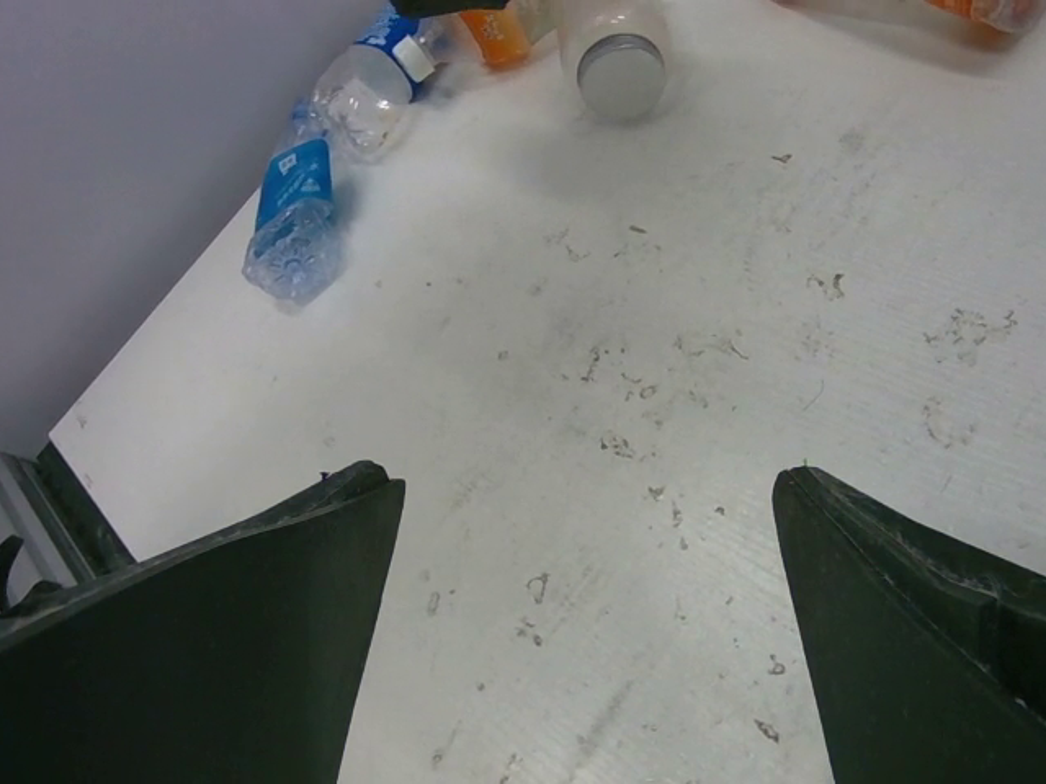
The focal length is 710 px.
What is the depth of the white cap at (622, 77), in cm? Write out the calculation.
True size ~ 5.5 cm
Endpoints: (577, 77), (666, 77)
Size in the image = 666 - 577 = 89 px
Depth = focal length * true size / size in the image = 710 * 5.5 / 89 = 43.9 cm
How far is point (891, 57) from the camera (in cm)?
40.8
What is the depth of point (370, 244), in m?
0.526
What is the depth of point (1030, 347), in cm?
30.1
